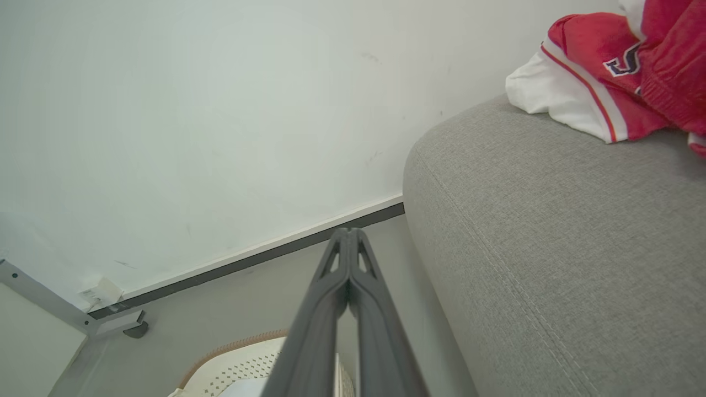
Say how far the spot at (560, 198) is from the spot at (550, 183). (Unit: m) 0.02 m
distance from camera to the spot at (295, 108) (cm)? 60 cm
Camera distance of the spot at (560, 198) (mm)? 213 mm
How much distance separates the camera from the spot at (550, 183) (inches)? 9 in
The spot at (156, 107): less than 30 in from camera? yep
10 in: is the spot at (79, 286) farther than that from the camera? yep
